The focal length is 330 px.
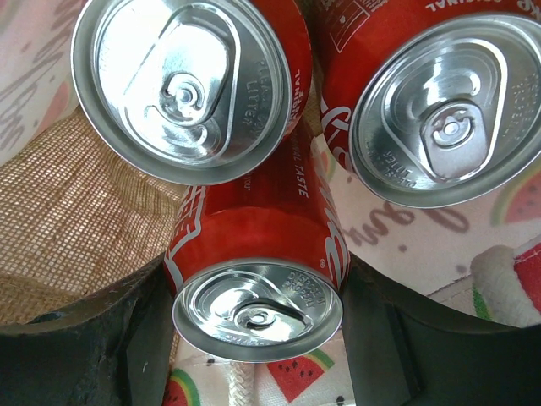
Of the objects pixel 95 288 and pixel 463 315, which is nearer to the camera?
pixel 463 315

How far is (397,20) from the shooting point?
78mm

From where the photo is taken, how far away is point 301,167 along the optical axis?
11.8cm

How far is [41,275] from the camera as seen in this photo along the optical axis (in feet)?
0.420

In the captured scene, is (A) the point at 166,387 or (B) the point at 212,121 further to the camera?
(A) the point at 166,387

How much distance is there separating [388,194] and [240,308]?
0.057m

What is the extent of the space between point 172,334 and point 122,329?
4.3 centimetres

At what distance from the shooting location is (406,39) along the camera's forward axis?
7.6 cm

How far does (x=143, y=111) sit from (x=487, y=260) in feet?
0.346

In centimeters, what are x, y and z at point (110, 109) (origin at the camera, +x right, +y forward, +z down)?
(-4.1, 8.5, -2.5)

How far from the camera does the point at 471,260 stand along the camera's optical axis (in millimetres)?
104

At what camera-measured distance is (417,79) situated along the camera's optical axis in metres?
0.079

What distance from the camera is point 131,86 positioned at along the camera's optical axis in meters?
0.081

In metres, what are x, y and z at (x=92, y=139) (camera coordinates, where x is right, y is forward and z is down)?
(-0.102, 0.189, -0.038)

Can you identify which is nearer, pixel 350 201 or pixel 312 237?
pixel 312 237

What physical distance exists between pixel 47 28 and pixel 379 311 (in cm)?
12.5

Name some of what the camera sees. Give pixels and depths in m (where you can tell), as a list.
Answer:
- red beverage can (258, 254): 0.089 m
- white rope handle (241, 385)

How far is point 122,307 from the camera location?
8.2 centimetres
